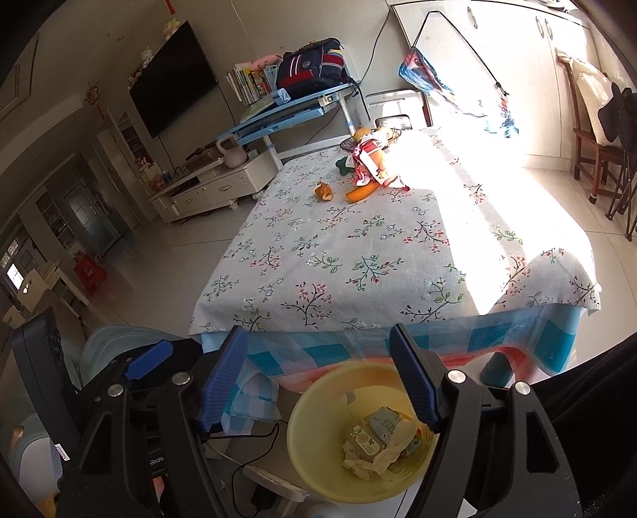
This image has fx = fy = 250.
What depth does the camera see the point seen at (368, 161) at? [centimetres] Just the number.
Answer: 34.0
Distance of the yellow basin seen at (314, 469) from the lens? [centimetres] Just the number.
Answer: 27.6
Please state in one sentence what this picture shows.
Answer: The picture shows a living space in which a table with a floral cloth holds a few small items, with a yellow bin containing some waste in front of it and black and blue gripper parts in the foreground.
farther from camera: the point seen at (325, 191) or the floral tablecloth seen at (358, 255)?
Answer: point seen at (325, 191)
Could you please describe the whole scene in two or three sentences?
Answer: The view is of a tiled indoor room with a table covered by a white floral cloth, on which a few orange and red items are gathered, and sunlight falls across its right side. Behind the table are a blue desk holding books and a dark bag, a white cabinet beneath a wall-mounted television, and white cupboards with a wooden chair nearby. In the foreground, black gripper parts with blue pads appear on either side of a yellow bin with some discarded items inside.
